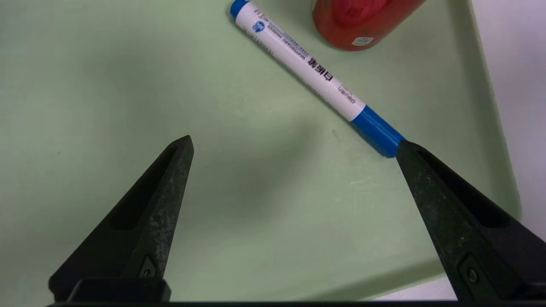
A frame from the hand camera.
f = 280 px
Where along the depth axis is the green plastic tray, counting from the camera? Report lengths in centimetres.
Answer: 19.2
